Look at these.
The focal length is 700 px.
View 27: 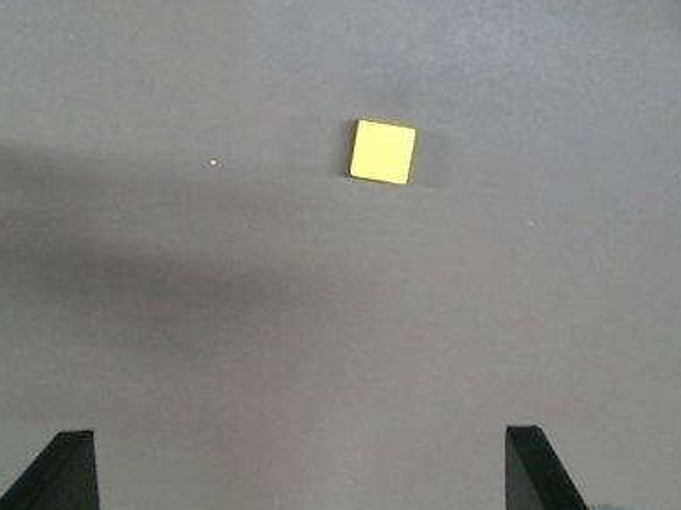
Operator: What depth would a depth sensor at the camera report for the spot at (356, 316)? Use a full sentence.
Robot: Measured from the camera, the spot at (356, 316) is 0.682 metres away.
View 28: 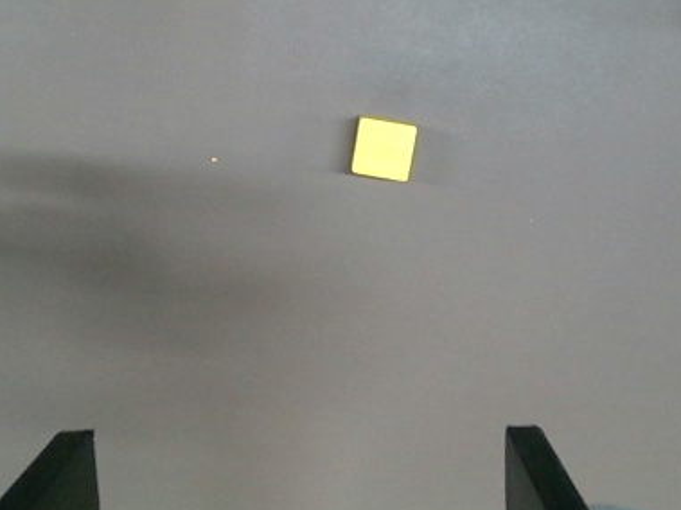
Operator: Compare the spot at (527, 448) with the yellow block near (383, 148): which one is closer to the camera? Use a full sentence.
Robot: Comparing the spot at (527, 448) with the yellow block near (383, 148), the nearer to the camera is the spot at (527, 448).
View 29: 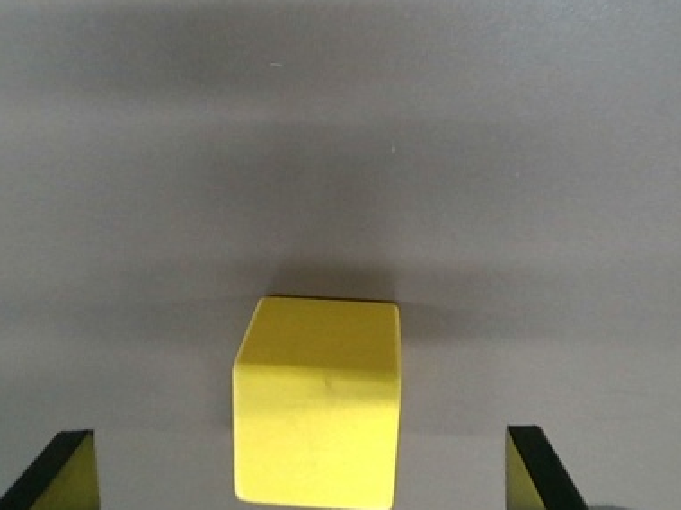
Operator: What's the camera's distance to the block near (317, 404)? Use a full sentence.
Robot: Measured from the camera, the block near (317, 404) is 0.204 metres away.
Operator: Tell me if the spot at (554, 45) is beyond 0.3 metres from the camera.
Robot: no
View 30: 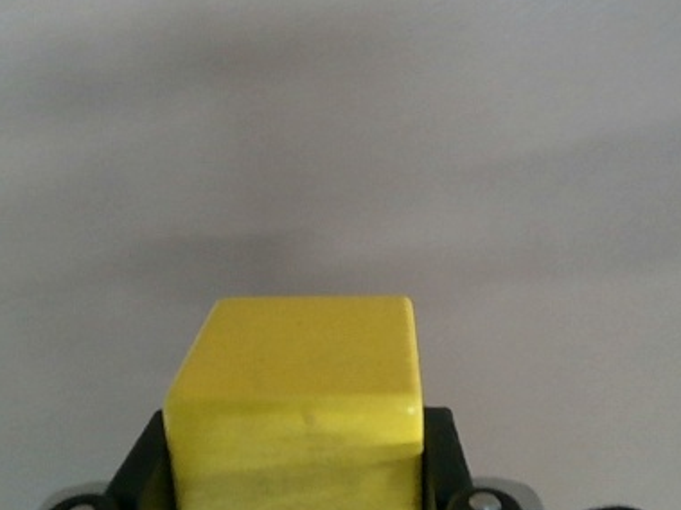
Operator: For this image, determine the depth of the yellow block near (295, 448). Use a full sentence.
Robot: From the look of it, the yellow block near (295, 448) is 0.130 metres from the camera.
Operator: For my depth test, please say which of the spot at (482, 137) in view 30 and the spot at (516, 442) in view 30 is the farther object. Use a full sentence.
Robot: Between the spot at (482, 137) in view 30 and the spot at (516, 442) in view 30, the more distant from the lens is the spot at (516, 442) in view 30.
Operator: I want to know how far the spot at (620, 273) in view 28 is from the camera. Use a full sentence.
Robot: The depth of the spot at (620, 273) in view 28 is 0.666 metres.
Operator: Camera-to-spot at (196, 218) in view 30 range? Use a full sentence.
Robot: From the look of it, the spot at (196, 218) in view 30 is 0.275 metres from the camera.
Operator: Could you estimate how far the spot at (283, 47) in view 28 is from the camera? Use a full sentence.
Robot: The spot at (283, 47) in view 28 appears at a camera distance of 0.622 metres.
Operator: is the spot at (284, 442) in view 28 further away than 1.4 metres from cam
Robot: no
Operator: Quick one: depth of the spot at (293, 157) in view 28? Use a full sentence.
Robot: In camera coordinates, the spot at (293, 157) in view 28 has a depth of 0.647 metres.
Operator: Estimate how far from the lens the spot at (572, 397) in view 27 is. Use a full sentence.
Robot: The camera is separated from the spot at (572, 397) in view 27 by 0.697 metres.
